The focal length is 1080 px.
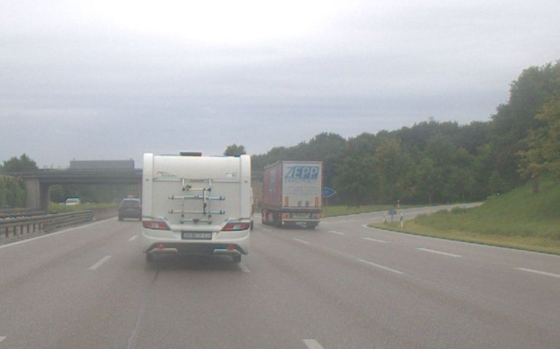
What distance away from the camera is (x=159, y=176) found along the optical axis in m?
22.9

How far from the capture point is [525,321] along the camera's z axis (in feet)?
47.3

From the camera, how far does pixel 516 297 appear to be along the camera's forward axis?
1803 centimetres

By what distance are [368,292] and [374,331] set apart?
19.0 ft

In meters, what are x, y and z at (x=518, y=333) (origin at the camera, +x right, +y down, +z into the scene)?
(2.83, 1.82, 13.07)

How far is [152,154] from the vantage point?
75.9 ft

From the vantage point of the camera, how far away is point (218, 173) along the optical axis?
909 inches

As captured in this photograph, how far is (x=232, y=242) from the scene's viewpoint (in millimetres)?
22998

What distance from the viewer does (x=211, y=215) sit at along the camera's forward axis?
23054mm

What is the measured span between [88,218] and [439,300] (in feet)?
194

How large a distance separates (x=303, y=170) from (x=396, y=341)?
52914 millimetres

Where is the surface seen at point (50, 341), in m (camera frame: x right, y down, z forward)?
(-2.50, 1.73, 11.62)

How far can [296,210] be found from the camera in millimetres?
65212

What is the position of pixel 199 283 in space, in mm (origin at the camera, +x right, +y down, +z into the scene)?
(-1489, 1925, 19998)

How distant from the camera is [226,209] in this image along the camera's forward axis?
2310 cm
